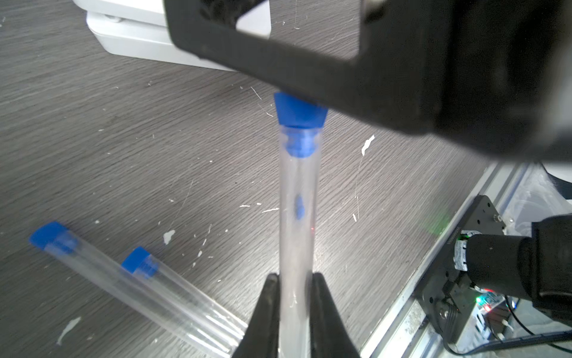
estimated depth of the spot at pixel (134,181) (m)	0.16
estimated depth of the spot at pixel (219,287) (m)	0.17
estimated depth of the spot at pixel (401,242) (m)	0.25
